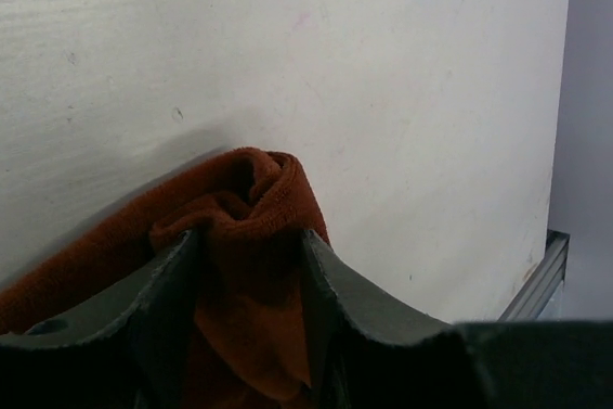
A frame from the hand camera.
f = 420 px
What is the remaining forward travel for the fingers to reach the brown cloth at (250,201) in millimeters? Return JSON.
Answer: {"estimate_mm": 10}
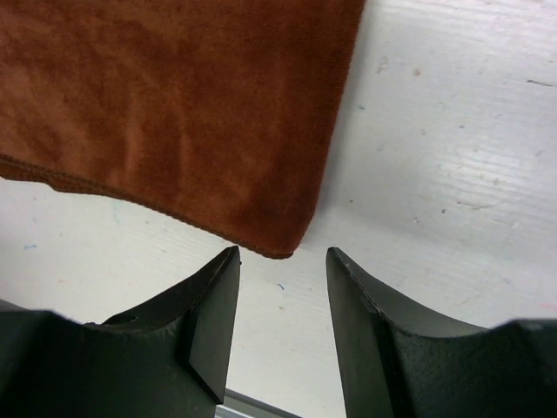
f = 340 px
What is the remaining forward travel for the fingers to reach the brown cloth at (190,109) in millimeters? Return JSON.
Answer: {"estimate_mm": 71}
